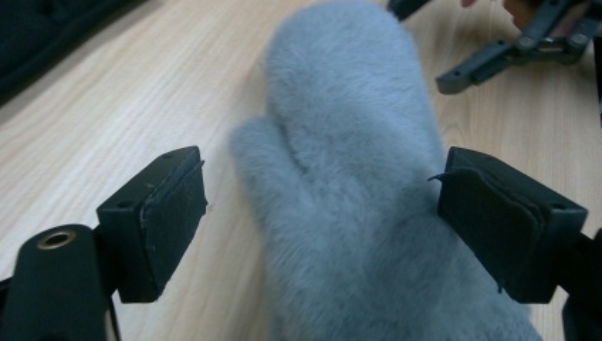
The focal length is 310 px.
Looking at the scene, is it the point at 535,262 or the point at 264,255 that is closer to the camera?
the point at 535,262

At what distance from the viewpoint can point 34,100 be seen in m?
0.167

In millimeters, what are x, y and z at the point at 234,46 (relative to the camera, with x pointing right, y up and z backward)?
(-45, 86, -211)

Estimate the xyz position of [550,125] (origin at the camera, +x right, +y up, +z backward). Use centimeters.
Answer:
(19.4, 3.5, -23.8)

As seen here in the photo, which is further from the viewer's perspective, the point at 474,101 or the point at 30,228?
the point at 474,101

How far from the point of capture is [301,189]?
0.125 meters

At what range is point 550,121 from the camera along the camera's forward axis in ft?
0.789

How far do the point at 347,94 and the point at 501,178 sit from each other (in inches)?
2.51

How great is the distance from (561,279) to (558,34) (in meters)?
0.168

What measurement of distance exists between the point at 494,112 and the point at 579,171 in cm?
7.2

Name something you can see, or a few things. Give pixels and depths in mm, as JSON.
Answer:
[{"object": "mitten", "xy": [348, 142], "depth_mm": 116}]

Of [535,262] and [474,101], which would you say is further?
[474,101]

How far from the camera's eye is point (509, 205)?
0.226 feet

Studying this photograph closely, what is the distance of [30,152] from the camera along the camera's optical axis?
0.155m

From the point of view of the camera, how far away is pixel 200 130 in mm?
178

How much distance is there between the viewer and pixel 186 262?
0.146 metres

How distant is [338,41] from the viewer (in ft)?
0.421

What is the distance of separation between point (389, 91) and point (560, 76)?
0.250 m
